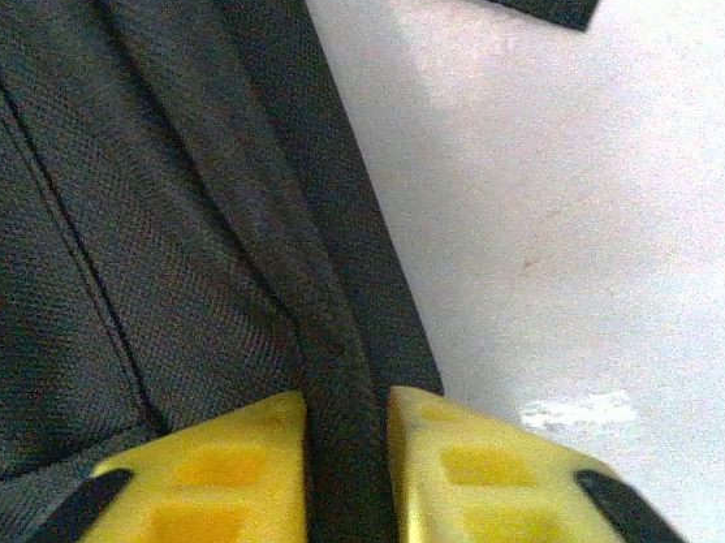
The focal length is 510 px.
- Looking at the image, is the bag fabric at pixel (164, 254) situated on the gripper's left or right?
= left
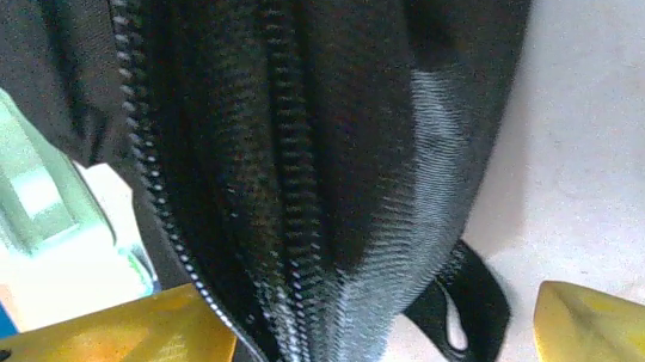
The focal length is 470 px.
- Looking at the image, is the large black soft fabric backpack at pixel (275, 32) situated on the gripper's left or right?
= left
